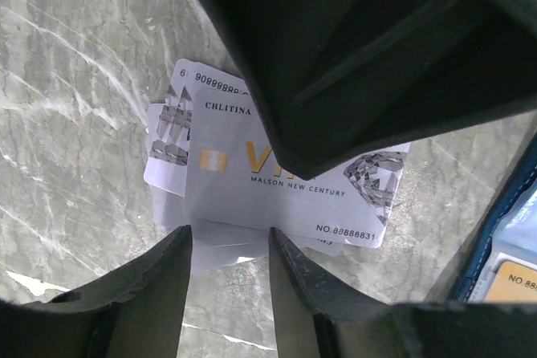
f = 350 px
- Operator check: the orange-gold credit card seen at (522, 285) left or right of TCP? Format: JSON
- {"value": "right"}
